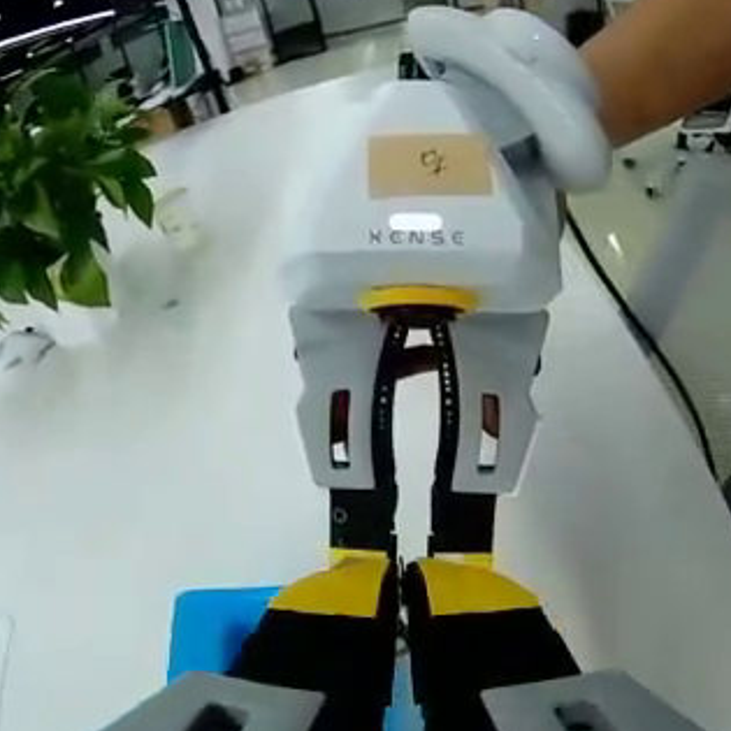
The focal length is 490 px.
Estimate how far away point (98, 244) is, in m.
0.474
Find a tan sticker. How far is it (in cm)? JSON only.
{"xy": [432, 163], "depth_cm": 9.6}
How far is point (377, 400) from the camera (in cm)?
16.3
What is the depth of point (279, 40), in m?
5.007
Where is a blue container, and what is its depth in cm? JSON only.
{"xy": [212, 620], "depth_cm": 24.5}
